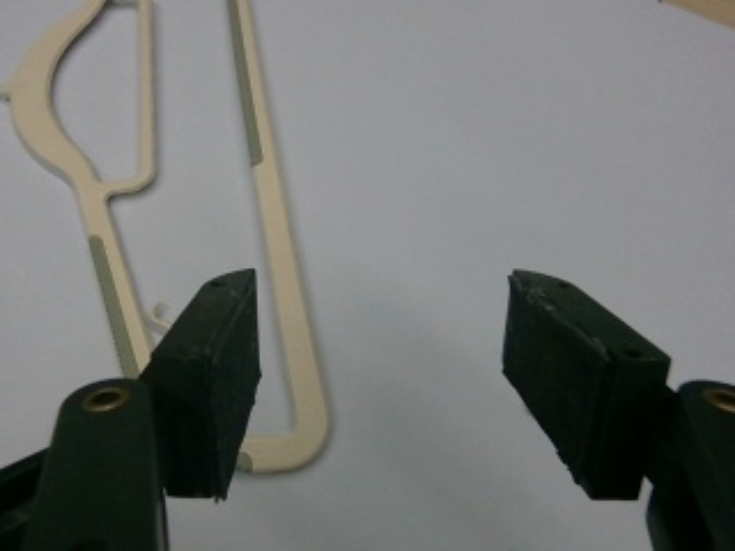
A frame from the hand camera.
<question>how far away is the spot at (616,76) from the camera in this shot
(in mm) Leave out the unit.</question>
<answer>309</answer>
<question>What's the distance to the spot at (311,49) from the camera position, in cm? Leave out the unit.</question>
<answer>29.5</answer>
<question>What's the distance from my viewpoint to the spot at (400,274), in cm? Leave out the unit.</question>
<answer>22.2</answer>
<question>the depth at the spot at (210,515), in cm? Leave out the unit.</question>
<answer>16.6</answer>
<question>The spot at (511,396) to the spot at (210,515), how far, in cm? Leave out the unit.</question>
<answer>11.9</answer>
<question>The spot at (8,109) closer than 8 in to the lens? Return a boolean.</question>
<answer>false</answer>
